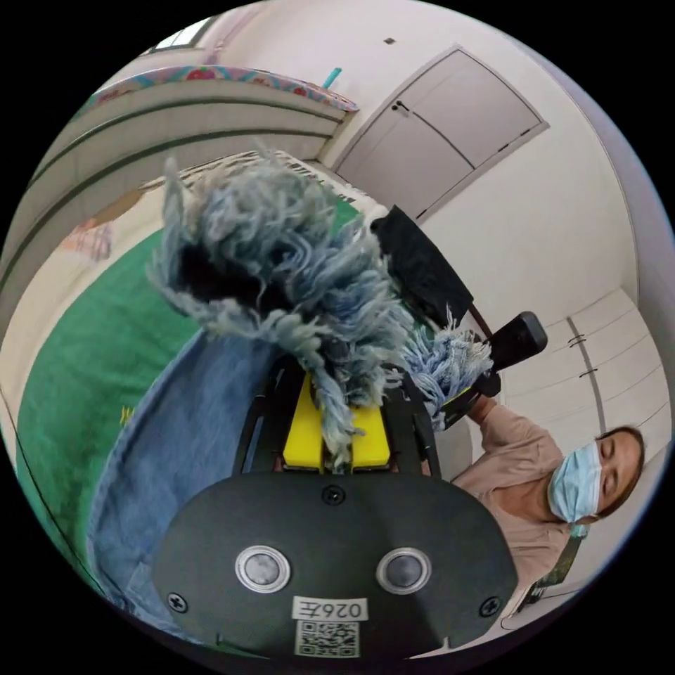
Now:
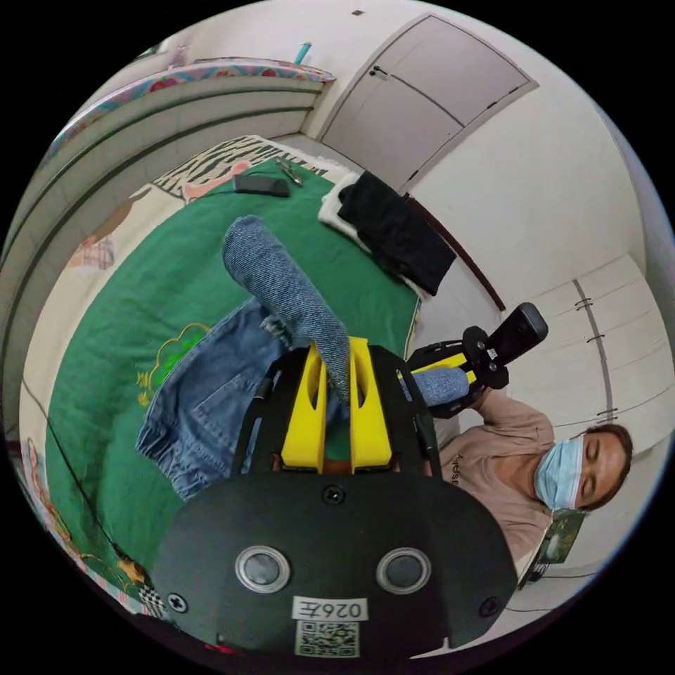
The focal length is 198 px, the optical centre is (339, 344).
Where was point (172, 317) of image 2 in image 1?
[164, 351]
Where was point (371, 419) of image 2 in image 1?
moved
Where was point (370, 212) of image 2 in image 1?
[401, 248]
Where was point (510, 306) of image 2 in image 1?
hidden
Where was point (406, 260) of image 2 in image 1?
[433, 302]
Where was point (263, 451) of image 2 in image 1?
on the gripper
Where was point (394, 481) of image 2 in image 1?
on the gripper
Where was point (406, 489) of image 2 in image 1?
on the gripper
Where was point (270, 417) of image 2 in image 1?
on the gripper
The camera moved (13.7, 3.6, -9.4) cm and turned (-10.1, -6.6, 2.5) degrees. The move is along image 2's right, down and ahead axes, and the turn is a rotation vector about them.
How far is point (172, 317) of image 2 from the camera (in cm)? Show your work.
Match in image 1: (164, 351)
Lens distortion: too large to triangulate
Depth by eye ~ 31.7 cm
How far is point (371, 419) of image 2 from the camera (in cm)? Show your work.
Match in image 1: it moved, so can't triangulate
Depth by eye ~ 7.5 cm
